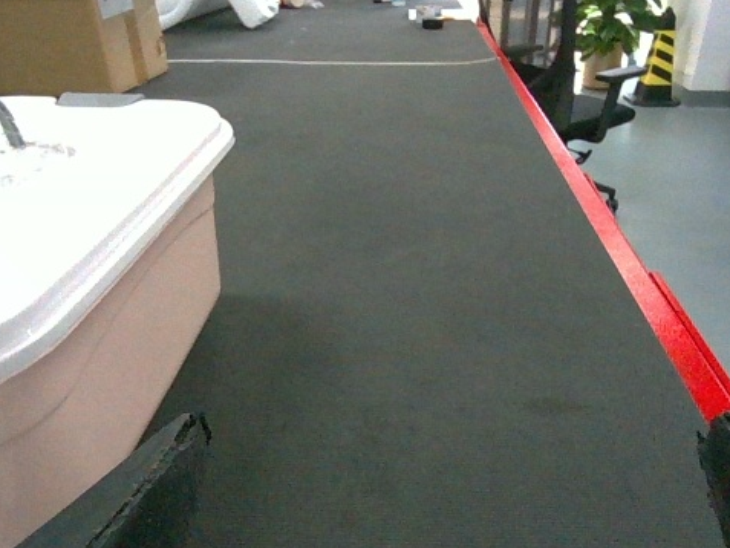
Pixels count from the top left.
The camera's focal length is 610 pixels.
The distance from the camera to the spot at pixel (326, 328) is 19.8 in.
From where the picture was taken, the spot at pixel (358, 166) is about 33.3 in away.
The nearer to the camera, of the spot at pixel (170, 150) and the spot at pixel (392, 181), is the spot at pixel (170, 150).
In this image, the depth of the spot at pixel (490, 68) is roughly 53.8 in.
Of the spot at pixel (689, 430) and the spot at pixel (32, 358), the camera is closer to the spot at pixel (32, 358).
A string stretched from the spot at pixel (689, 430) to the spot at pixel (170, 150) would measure 14.9 in.
